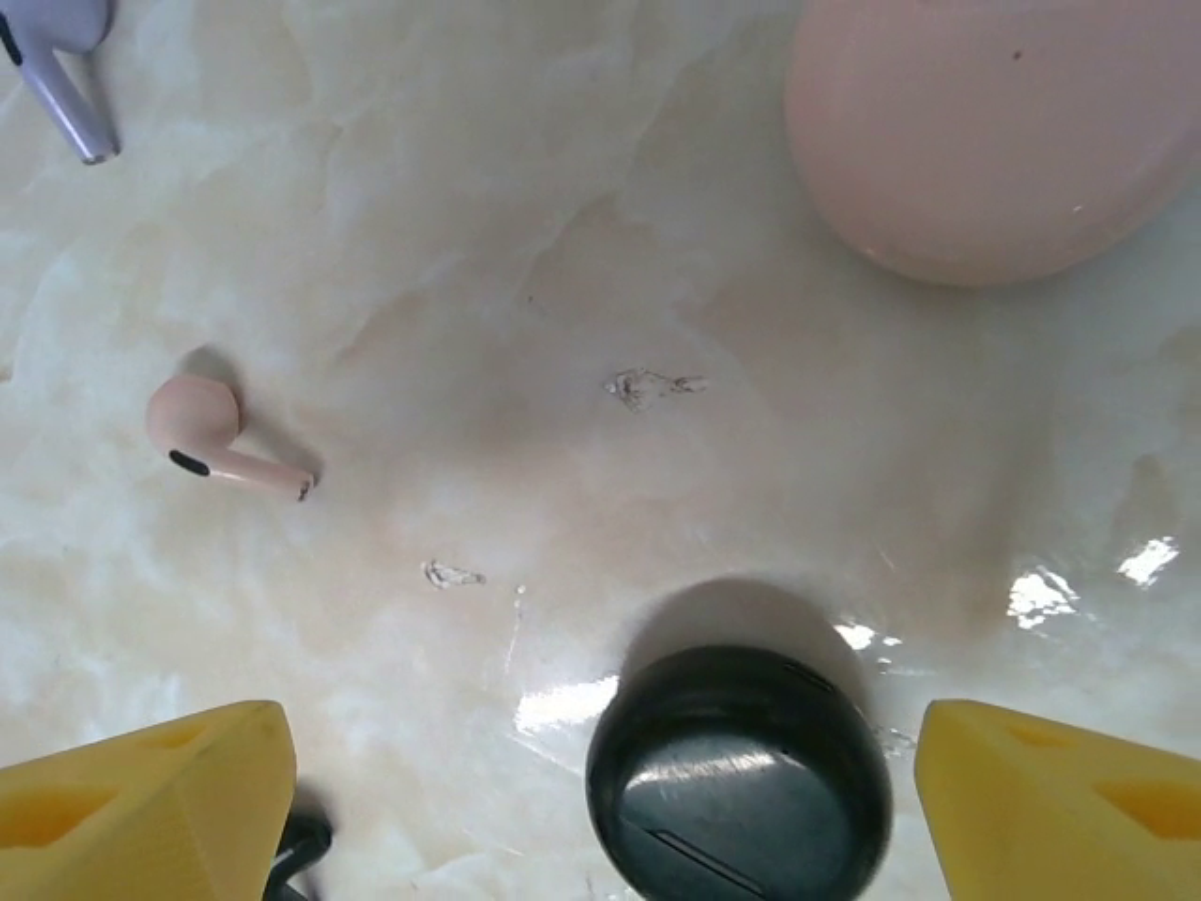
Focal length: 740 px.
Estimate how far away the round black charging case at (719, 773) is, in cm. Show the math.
Real size ≈ 4.8 cm
Opposite edges: (588, 773), (886, 773)
Size in the image = 886 − 588 = 298 px
Distance = focal length × real size / size in the image = 740 × 4.8 / 298 = 11.9 cm
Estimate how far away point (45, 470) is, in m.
0.158
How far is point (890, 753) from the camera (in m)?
0.124
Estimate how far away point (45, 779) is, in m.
0.072
